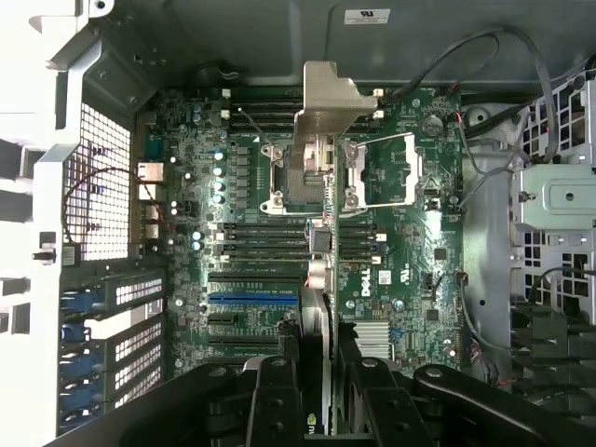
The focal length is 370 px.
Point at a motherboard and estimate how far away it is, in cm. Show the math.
Pixel: (245, 214)
Edges: (166, 231), (462, 229)
Span in pixels = √((462 - 166)² + (231 - 229)²) = 296 px
Real span ≈ 28.4 cm
Depth = focal length × real span / span in pixels = 370 × 28.4 / 296 = 35.5 cm
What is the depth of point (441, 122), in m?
0.348
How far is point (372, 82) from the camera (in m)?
0.352
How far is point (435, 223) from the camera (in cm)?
35.0
